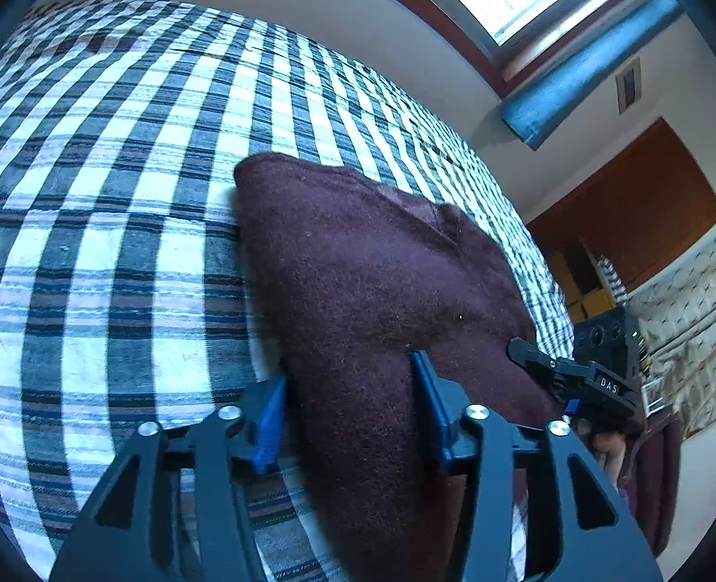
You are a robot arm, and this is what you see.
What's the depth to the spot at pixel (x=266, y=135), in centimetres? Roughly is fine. 19 centimetres
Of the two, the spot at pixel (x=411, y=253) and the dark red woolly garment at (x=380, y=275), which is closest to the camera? the dark red woolly garment at (x=380, y=275)
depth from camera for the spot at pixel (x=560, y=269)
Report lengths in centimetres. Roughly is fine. 139 centimetres
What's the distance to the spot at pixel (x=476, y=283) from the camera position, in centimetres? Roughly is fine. 20 centimetres
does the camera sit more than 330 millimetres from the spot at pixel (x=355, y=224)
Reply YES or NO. NO
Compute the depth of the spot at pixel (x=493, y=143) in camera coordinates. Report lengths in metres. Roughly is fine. 1.08 metres
